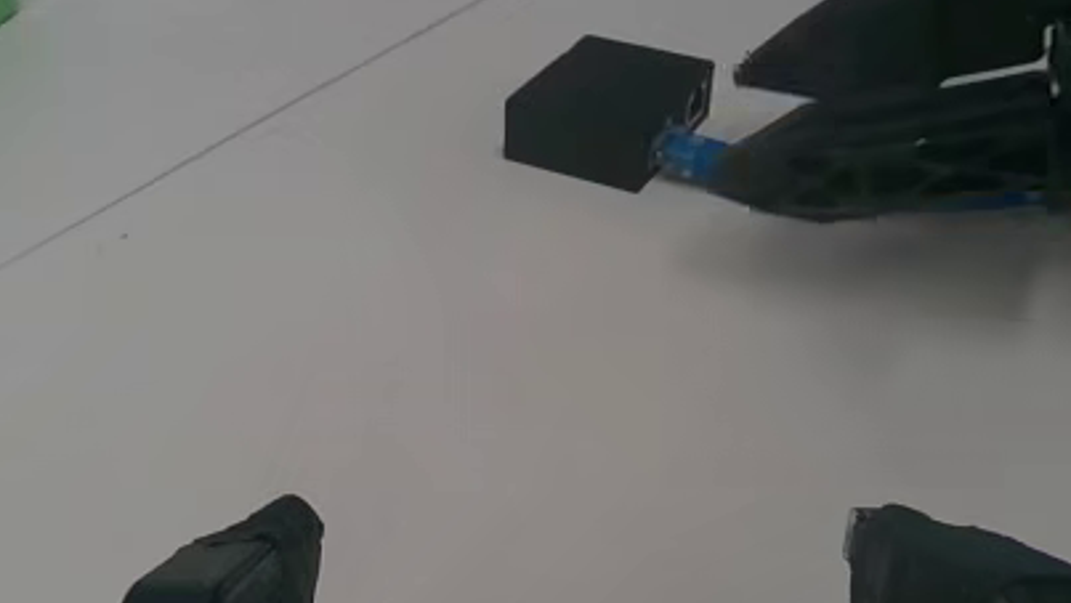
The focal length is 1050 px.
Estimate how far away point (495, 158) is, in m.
0.314
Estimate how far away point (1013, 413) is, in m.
0.227
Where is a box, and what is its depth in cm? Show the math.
Position in the image: (607, 104)
Opposite edges: (513, 92), (687, 129)
Apparent span = √((687 − 513)² + (129 − 92)²) = 178 px
True span ≈ 5.1 cm
Depth = focal length × true span / apparent span = 1050 × 5.1 / 178 = 30.1 cm
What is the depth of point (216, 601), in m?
0.076
